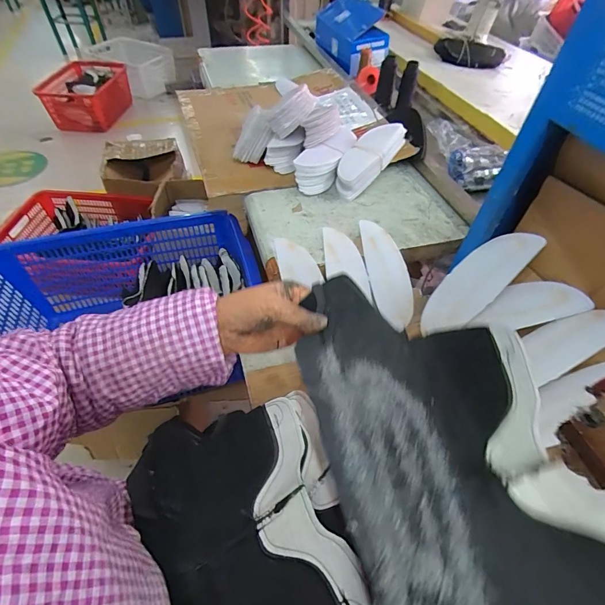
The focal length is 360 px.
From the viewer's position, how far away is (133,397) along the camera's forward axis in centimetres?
36.8

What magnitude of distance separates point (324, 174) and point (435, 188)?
0.250 metres

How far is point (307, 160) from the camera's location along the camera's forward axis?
0.753 m

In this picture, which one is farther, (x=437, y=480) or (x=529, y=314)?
(x=529, y=314)

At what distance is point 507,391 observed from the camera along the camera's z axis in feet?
0.988

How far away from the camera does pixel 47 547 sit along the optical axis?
0.199m

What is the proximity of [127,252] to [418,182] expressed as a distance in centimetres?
74.7

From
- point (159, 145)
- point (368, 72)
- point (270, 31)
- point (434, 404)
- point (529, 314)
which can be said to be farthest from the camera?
point (270, 31)

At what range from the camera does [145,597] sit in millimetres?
258

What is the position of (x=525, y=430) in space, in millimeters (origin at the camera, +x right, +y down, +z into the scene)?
(179, 103, 288)

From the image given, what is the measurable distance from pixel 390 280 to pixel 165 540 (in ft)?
1.582

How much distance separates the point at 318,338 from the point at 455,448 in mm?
140

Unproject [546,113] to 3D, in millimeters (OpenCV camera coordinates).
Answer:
(270, -209, 396)

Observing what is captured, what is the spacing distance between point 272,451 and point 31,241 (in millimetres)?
820

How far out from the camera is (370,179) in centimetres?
76.2

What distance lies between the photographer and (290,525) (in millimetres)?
329

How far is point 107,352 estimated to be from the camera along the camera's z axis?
34.7cm

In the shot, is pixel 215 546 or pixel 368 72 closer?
pixel 215 546

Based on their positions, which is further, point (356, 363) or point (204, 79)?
point (204, 79)

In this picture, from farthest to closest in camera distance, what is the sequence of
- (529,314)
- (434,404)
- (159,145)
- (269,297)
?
(159,145)
(529,314)
(269,297)
(434,404)

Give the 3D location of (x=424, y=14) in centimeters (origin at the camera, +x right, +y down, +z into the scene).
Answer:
(49.6, -117.0, 145.4)

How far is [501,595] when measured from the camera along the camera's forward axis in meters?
0.217

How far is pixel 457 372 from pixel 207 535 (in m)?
0.287
